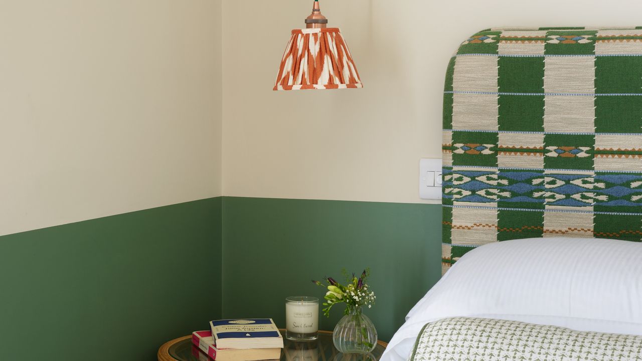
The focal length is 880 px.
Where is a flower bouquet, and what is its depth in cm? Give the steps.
Position in the image: (353, 318)
Edge pixels: (343, 269), (358, 352)
Size in pixels = sqrt((358 - 343)**2 + (352 - 269)**2) = 84 px
Physical size ~ 18.1 cm
Depth = focal length * physical size / size in pixels = 880 * 18.1 / 84 = 189.6 cm
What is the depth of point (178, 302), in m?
2.03
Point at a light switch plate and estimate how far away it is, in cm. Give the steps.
Position in the image: (430, 178)
Edge pixels: (430, 159), (430, 198)
Size in pixels = 198 - 159 = 39 px
Physical size ~ 9.2 cm
Depth = focal length * physical size / size in pixels = 880 * 9.2 / 39 = 207.6 cm
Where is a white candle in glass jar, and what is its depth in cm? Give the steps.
Position in the image: (302, 315)
Edge pixels: (300, 297), (304, 334)
Size in pixels = sqrt((304 - 300)**2 + (334 - 297)**2) = 37 px
Physical size ~ 8.3 cm
Depth = focal length * physical size / size in pixels = 880 * 8.3 / 37 = 197.4 cm
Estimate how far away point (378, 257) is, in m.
2.09
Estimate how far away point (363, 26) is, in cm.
208.5
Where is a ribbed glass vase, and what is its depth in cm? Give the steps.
Position in the image: (355, 333)
Edge pixels: (354, 352), (355, 308)
Size in pixels = sqrt((355 - 354)**2 + (352 - 308)**2) = 44 px
Physical size ~ 9.6 cm
Depth = focal length * physical size / size in pixels = 880 * 9.6 / 44 = 192.0 cm
